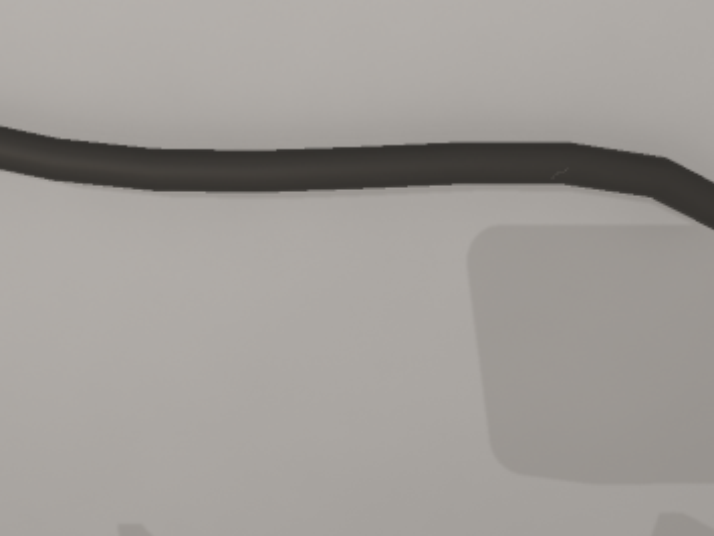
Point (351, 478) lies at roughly 0.194 m from the camera.
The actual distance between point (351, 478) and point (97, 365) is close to 0.061 m.
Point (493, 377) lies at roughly 0.185 m from the camera.
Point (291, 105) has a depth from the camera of 0.150 m.
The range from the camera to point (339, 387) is 0.181 m.
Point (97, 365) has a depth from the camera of 0.170 m.
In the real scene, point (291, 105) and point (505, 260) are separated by 0.050 m, point to point.
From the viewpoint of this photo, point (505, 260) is 0.171 m away.
